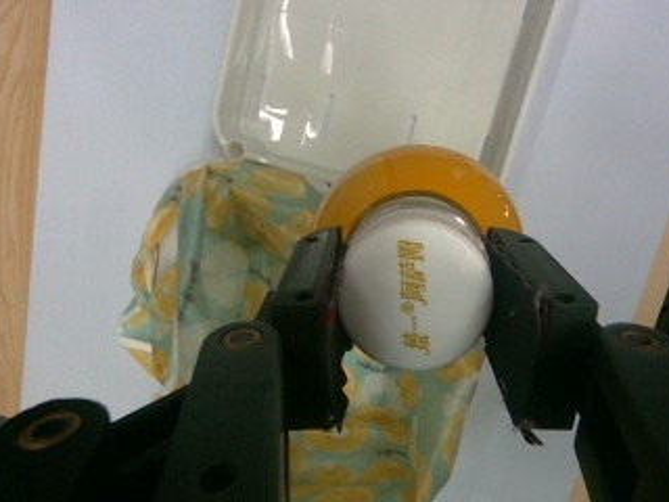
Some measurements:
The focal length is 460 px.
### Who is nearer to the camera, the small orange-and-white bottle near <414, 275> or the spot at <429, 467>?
The small orange-and-white bottle near <414, 275> is closer.

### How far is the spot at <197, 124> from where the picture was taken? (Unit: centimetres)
Looks like 36.8 cm.

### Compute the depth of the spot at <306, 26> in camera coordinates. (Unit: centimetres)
I'd say 33.1 cm.

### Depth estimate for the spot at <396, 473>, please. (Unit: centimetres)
Depth: 33.9 cm.

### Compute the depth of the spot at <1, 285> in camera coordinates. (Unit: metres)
Somewhere near 0.462 m.

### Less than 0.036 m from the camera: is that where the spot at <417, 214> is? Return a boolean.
false

